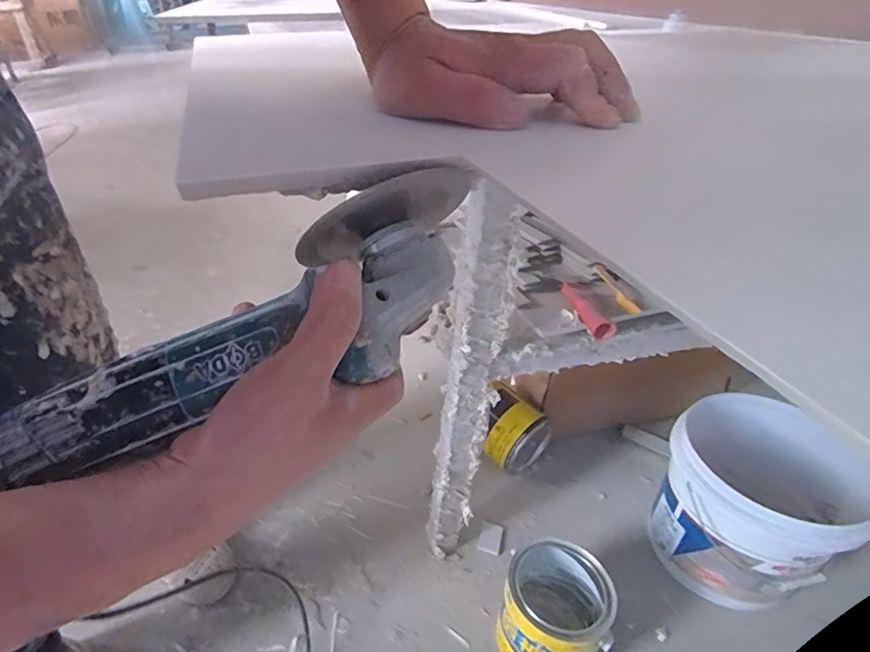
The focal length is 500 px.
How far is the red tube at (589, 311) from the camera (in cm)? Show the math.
Opposite edges: (561, 285), (611, 336)
Actual size ~ 9.4 cm
Size in the image = sqrt((611 - 561)**2 + (336 - 285)**2) = 71 px
Distance from the camera = focal length * actual size / size in the image = 500 * 9.4 / 71 = 66.2 cm
